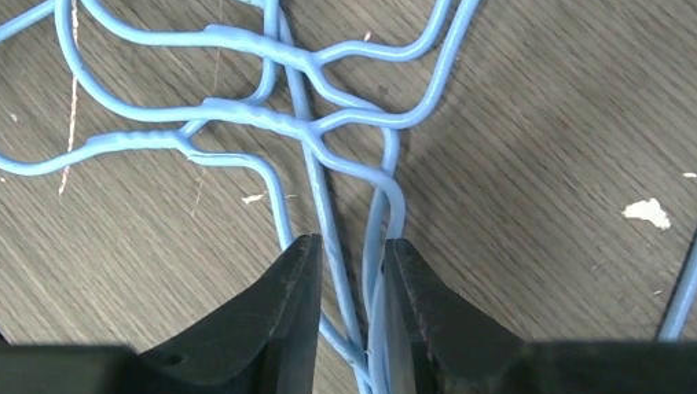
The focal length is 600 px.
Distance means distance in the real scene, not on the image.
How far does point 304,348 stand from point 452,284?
3.14 inches

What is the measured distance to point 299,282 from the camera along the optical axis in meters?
0.11

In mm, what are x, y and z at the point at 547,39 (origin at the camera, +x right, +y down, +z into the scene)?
(48, -38, 141)

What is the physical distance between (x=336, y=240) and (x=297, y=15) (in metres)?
0.06

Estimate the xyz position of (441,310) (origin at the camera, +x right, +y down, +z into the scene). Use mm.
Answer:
(15, 18, 94)

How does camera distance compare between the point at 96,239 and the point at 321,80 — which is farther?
the point at 96,239

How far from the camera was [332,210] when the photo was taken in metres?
0.17

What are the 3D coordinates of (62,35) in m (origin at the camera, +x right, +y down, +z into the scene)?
(-0.088, -0.050, 0.182)

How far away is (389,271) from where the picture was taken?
12.3 cm

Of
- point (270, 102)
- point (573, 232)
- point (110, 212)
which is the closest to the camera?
point (573, 232)

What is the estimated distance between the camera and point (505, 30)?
0.473ft

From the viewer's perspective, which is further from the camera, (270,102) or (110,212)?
(110,212)

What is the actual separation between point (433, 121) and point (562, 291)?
0.05 meters

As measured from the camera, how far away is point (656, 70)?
134 mm

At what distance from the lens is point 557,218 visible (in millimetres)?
147

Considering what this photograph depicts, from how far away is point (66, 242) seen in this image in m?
0.20

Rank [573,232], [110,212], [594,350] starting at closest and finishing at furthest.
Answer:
[594,350] < [573,232] < [110,212]

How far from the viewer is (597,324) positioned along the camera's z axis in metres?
0.15

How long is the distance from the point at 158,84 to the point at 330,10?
5.9 cm

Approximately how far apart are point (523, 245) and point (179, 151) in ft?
0.34

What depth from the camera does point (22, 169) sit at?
0.663 ft

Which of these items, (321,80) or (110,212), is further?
(110,212)

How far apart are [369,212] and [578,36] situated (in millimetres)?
69
